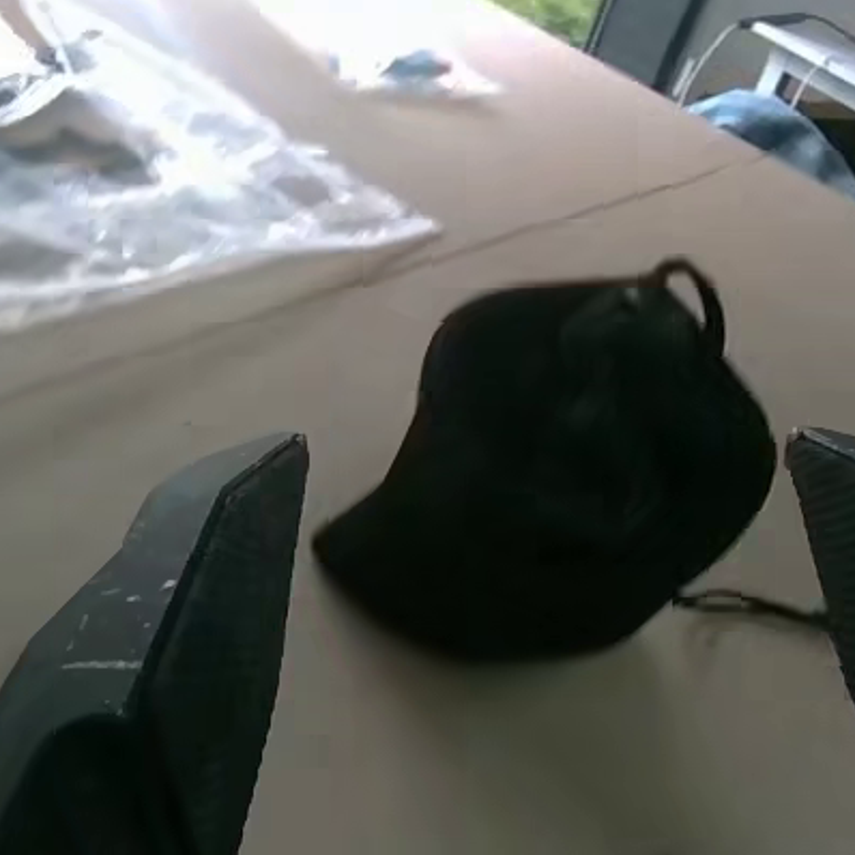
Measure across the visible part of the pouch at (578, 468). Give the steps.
Real span ≈ 8.5 cm
Edges: (421, 376), (723, 554)
Span in the image = √((723 − 421)² + (554 − 376)²) = 351 px
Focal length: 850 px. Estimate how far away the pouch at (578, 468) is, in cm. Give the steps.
Distance = focal length × real span / span in the image = 850 × 8.5 / 351 = 20.6 cm
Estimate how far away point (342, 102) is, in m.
0.474
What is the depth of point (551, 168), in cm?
49.1
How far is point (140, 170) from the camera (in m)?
0.311
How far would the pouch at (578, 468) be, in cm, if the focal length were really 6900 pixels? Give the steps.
Distance = focal length × real span / span in the image = 6900 × 8.5 / 351 = 167.1 cm
